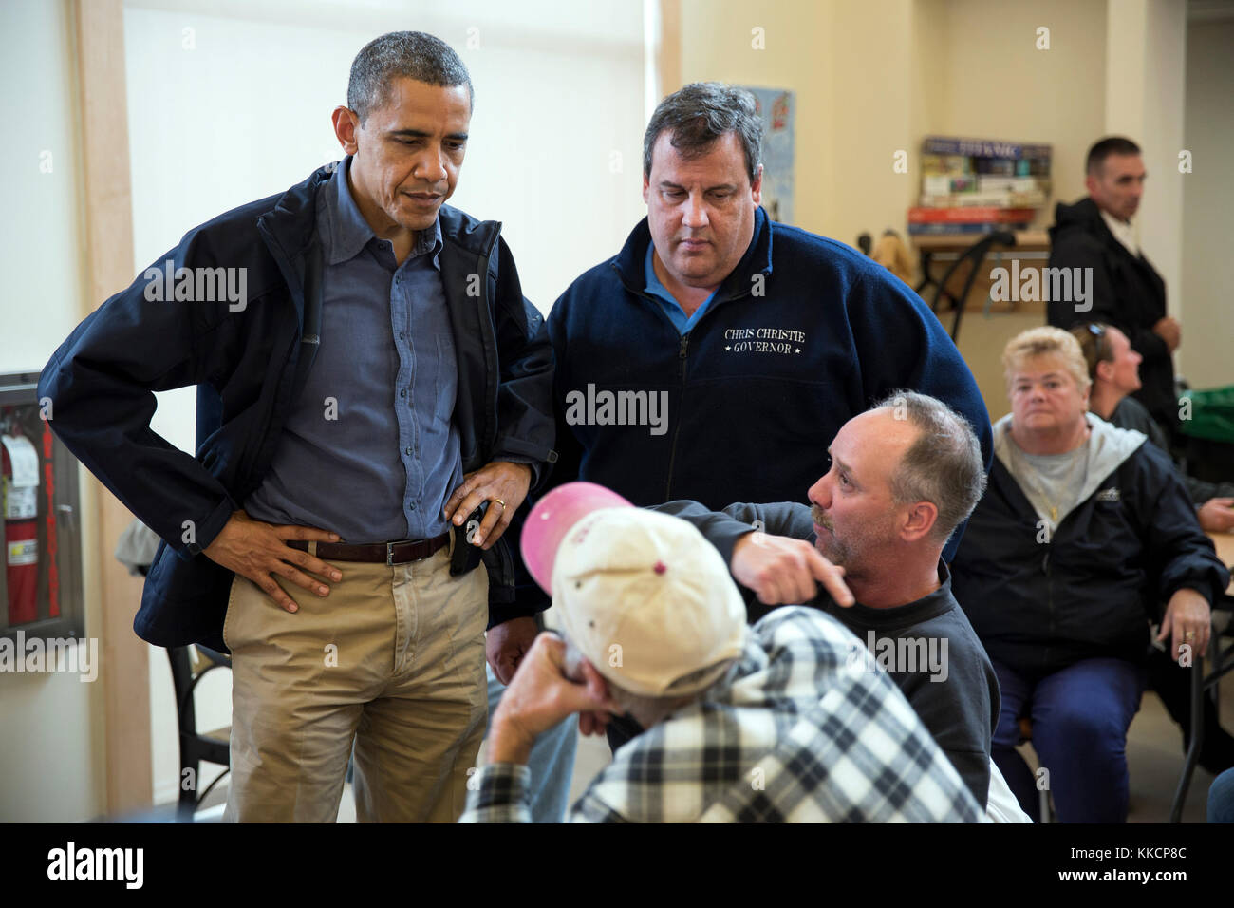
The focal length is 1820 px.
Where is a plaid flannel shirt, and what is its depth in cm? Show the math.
Pixel: (768, 747)
Endpoints: (468, 794), (924, 728)
Span in pixels = sqrt((924 - 468)**2 + (794 - 728)**2) = 461 px
Physical span ~ 51.0 cm
Distance from the camera = focal length * physical span / span in pixels = 1820 * 51.0 / 461 = 201.3 cm
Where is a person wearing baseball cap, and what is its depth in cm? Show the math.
Pixel: (701, 690)
Endpoints: (523, 558), (979, 817)
Span in pixels = sqrt((979 - 523)**2 + (817 - 558)**2) = 524 px
Physical span ~ 57.4 cm
Distance from the camera = focal length * physical span / span in pixels = 1820 * 57.4 / 524 = 199.4 cm
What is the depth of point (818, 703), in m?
2.04
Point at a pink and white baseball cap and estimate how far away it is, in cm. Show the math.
Pixel: (636, 591)
Endpoints: (539, 501), (724, 670)
Span in pixels = sqrt((724 - 539)**2 + (670 - 501)**2) = 251 px
Physical span ~ 26.6 cm
Distance from the camera = focal length * physical span / span in pixels = 1820 * 26.6 / 251 = 192.9 cm
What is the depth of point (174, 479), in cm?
232.4
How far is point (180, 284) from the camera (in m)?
2.30
